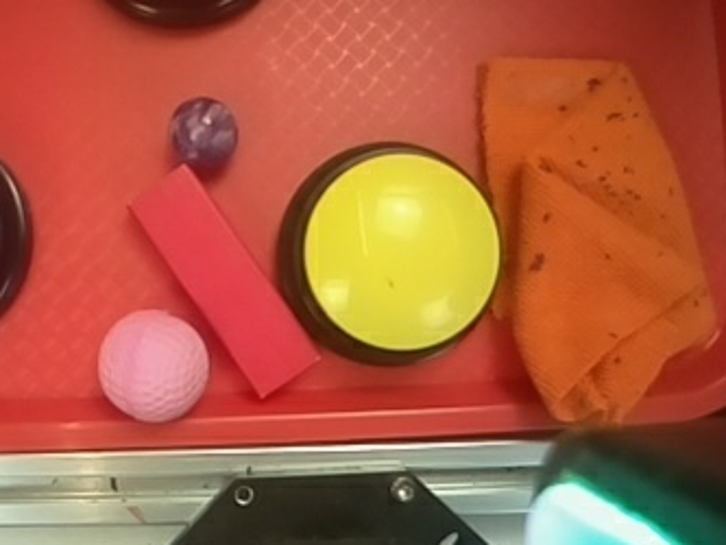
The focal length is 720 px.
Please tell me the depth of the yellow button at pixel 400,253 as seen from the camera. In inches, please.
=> That's 10.3 inches.
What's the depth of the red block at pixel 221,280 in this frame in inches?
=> Depth: 10.6 inches.
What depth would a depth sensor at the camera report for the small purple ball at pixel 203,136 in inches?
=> About 10.3 inches.
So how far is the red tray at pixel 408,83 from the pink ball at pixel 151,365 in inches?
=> That's roughly 6.0 inches.
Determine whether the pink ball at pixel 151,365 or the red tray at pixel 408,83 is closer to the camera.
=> It's the pink ball.
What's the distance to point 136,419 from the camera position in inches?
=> Its depth is about 10.4 inches.
